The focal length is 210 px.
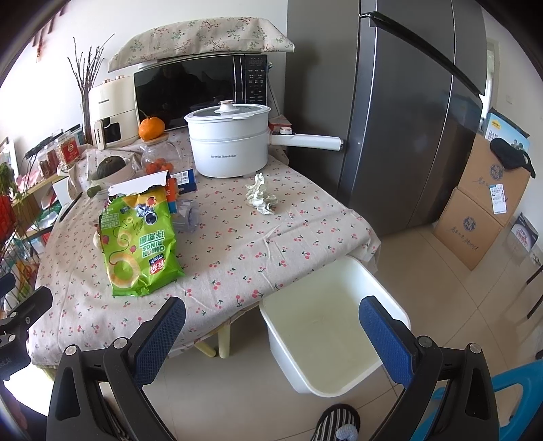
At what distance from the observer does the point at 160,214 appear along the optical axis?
0.318 meters

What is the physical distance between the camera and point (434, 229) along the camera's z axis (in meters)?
0.862

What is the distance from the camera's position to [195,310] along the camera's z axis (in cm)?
26.6

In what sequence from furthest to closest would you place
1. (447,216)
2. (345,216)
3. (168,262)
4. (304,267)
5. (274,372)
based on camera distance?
(447,216), (274,372), (345,216), (304,267), (168,262)

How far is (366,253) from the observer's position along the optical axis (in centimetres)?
40.0

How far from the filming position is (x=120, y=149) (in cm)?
56.6

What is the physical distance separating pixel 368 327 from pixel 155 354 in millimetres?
104

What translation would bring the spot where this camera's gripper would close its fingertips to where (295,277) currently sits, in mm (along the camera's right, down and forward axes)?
(34, 24, 189)

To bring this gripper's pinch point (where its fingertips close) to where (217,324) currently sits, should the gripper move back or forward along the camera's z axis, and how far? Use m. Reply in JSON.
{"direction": "forward", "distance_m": 0.155}

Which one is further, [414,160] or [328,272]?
[414,160]

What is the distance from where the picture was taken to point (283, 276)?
0.313 m

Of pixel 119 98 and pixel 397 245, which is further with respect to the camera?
pixel 397 245

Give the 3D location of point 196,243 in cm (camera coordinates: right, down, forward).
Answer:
(-13.9, 0.8, 36.4)

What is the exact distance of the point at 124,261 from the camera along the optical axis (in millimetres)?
279

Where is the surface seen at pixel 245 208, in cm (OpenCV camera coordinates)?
(-5.8, -6.5, 44.3)

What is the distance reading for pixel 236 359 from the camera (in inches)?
19.04

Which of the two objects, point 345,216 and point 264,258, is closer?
point 264,258

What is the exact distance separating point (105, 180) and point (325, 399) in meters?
0.845

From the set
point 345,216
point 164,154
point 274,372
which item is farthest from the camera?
point 164,154

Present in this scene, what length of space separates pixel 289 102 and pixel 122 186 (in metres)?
0.809

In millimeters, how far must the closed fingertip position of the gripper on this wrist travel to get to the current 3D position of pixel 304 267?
203

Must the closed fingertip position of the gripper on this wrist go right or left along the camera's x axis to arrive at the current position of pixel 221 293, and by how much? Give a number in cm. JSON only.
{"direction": "left", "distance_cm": 7.6}

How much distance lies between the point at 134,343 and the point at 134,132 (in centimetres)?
86.3

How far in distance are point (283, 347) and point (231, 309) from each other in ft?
0.308

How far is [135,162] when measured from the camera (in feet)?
1.976

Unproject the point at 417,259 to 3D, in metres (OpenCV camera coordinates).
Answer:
(0.633, 0.088, 0.753)

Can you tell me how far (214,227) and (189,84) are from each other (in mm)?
499
